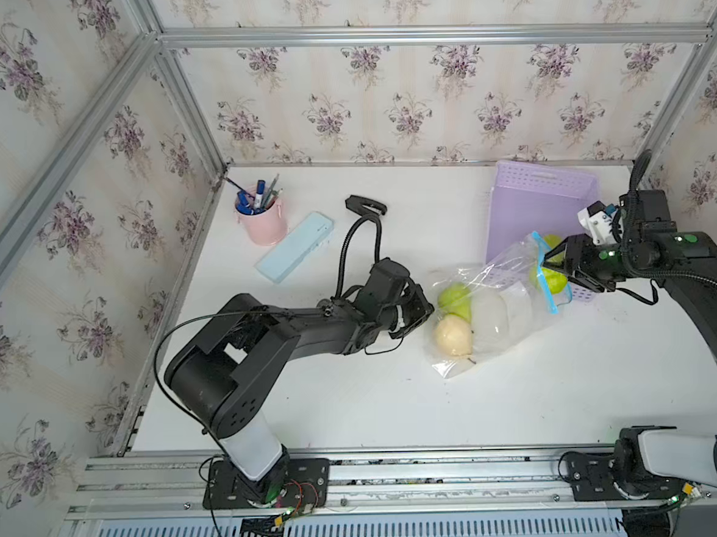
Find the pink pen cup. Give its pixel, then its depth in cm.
(269, 226), 102.8 cm
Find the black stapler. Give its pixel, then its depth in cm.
(356, 204), 111.7 cm
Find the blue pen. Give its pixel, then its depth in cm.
(261, 184), 101.7 cm
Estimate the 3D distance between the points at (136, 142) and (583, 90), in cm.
102.6
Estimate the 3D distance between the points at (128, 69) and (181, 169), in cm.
31.1
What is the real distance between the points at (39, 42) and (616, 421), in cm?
115.3
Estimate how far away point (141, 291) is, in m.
0.943
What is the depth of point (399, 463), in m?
0.778
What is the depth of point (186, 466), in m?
0.774
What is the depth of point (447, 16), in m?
0.968
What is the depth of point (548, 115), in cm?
116.6
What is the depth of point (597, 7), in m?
0.957
